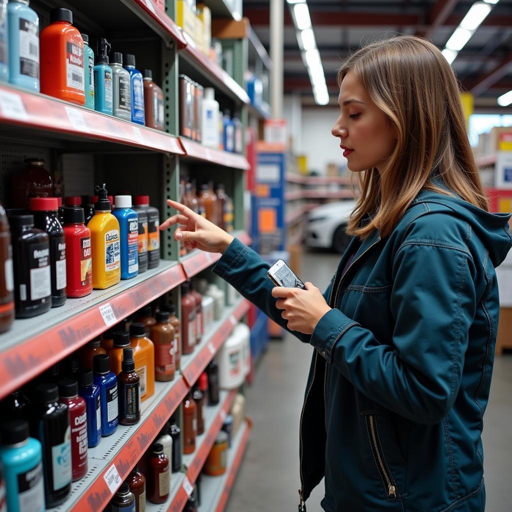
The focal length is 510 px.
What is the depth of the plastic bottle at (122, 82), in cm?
147.0
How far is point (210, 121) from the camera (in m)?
2.44
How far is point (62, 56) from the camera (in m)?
1.13
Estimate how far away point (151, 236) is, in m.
1.76
